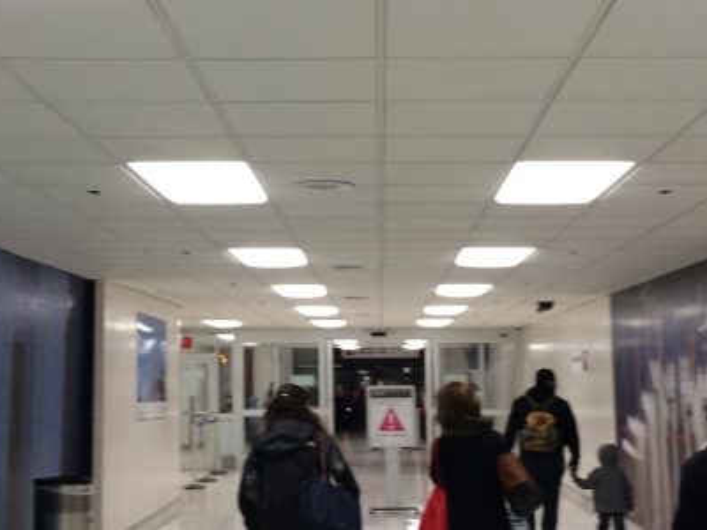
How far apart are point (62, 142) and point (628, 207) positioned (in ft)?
11.0

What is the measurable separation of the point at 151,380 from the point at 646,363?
18.4ft

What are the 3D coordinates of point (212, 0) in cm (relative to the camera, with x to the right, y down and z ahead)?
(-38, -72, 277)

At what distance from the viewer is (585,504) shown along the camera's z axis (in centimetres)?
1233

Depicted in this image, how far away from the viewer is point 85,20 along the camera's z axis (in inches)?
115

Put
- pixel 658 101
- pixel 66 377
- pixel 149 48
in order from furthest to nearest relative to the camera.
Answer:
pixel 66 377 → pixel 658 101 → pixel 149 48

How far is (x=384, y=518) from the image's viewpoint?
454 inches

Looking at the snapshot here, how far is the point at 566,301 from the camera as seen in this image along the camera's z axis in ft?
42.4

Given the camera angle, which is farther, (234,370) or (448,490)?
(234,370)

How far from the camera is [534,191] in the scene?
549 cm

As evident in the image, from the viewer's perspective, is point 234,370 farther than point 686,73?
Yes

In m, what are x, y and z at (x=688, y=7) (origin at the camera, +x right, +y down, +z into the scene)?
(0.95, -0.73, 2.83)

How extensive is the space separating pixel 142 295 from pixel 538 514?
4.92 m

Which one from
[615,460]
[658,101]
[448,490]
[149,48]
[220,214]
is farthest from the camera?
[615,460]

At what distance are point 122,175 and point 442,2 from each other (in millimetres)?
2641

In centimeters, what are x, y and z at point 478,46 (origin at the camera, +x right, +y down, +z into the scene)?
(39, -68, 313)

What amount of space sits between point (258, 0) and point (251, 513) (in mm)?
2359

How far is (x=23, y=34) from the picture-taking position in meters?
3.02

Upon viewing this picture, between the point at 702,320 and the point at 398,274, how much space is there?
2813mm

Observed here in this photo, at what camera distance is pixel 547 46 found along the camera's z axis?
3.12 metres

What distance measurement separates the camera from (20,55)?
3.21m

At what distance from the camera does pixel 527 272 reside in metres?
9.47

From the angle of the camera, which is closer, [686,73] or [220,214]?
[686,73]
